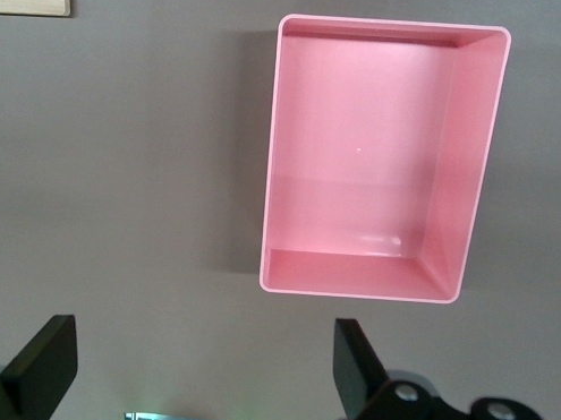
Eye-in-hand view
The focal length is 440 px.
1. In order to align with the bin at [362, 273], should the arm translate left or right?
right
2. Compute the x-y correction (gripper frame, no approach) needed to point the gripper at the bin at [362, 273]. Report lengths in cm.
right: 17.6 / down: 12.5
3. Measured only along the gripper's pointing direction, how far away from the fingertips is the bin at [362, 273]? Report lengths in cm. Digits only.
39.3
